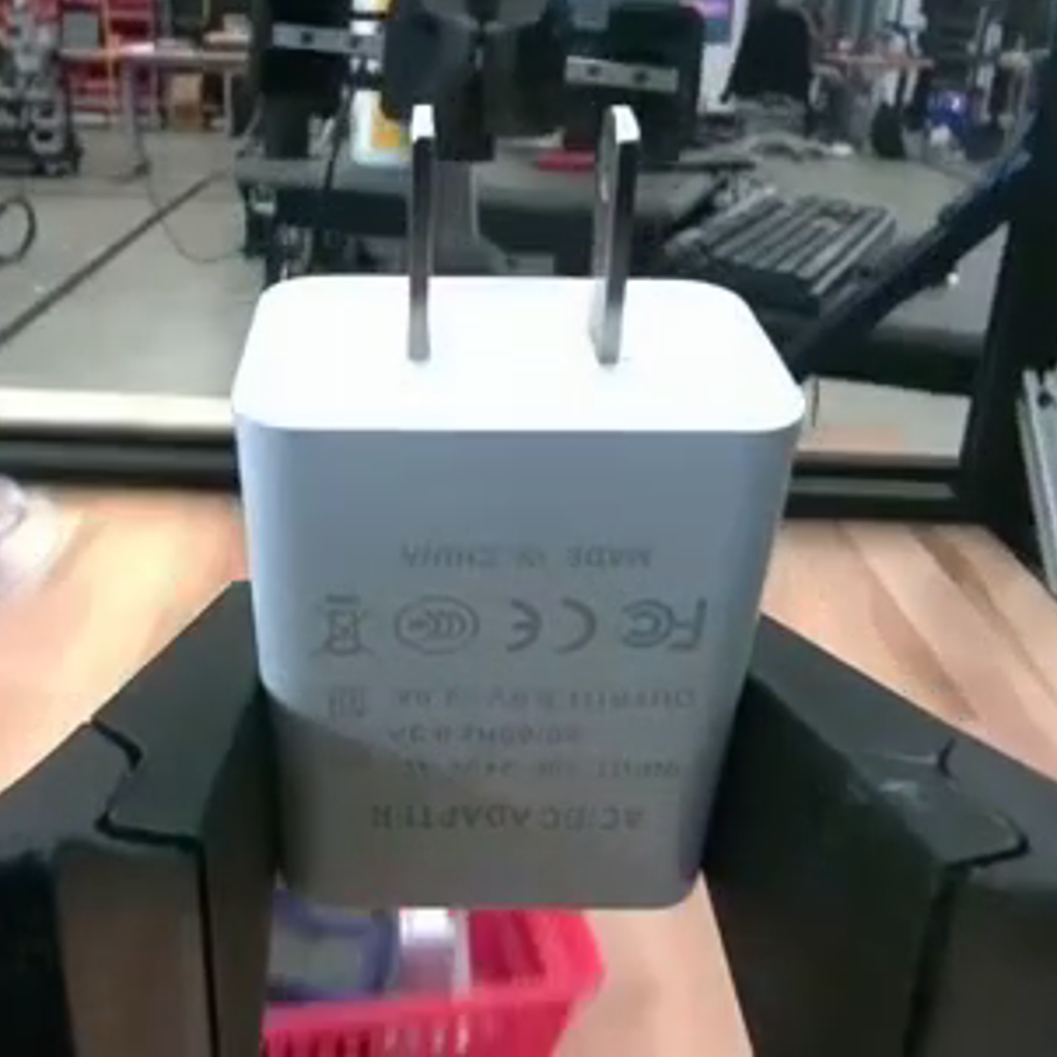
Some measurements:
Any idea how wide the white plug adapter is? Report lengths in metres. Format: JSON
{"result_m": 0.034}
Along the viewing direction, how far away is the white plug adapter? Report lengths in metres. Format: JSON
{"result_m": 0.074}
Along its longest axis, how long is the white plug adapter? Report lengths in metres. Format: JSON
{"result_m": 0.048}
